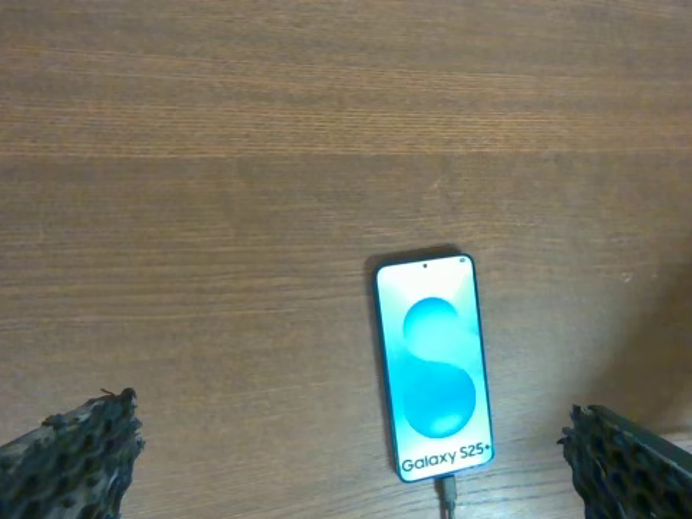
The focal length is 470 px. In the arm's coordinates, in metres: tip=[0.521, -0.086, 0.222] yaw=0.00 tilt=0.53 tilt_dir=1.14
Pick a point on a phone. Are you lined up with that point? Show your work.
Phone: pixel (436, 376)
Where the gripper would land: (279, 317)
Offset right in the picture ≈ 0.109 m
Offset up in the picture ≈ -0.042 m
Picture right, in the arm's axes = (cos(yaw), sin(yaw)) = (cos(0.00), sin(0.00)) = (1.000, 0.000)
Picture up, in the arm's axes = (-sin(yaw), cos(yaw)) = (0.000, 1.000)
Move = offset right × picture right + offset up × picture up = 0.109 × (1.000, 0.000) + (-0.042) × (0.000, 1.000) = (0.109, -0.042) m
Goal = tip + move = (0.521, -0.086) + (0.109, -0.042) = (0.630, -0.128) m
Distance to move = √(0.109² + (-0.042)²) = 0.117 m
Lined up (within 0.02 m)? 0.117 ≥ 0.02, so no
